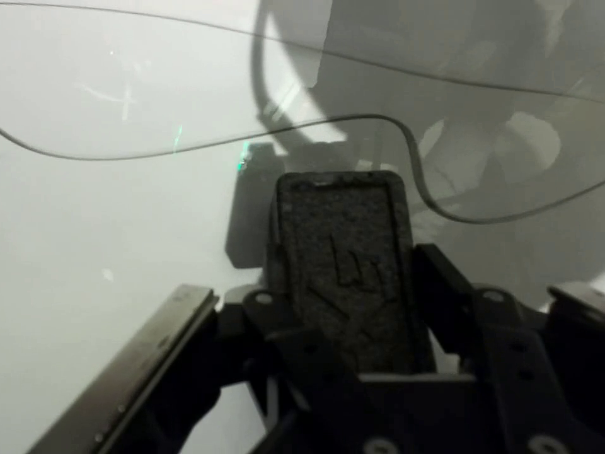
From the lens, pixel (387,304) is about 0.149 m away.
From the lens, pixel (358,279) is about 0.151 m away.
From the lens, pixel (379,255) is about 0.156 m away.
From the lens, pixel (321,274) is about 0.150 m away.
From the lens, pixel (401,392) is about 0.094 m away.
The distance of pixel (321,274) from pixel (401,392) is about 0.060 m.
